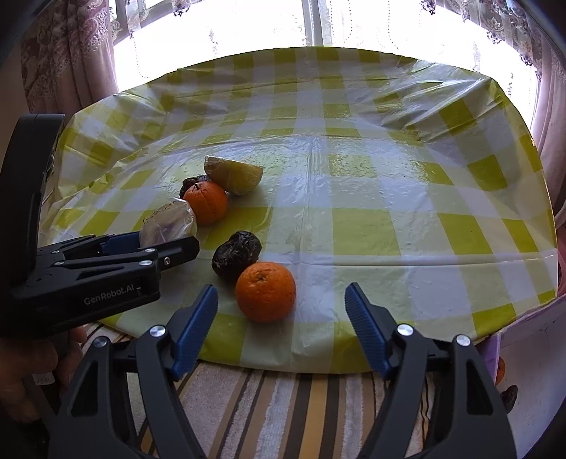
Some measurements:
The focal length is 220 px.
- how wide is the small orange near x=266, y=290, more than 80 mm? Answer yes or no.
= No
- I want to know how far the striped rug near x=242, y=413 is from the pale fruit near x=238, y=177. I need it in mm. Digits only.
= 194
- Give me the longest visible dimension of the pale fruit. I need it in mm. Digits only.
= 57
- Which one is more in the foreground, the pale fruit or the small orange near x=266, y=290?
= small orange
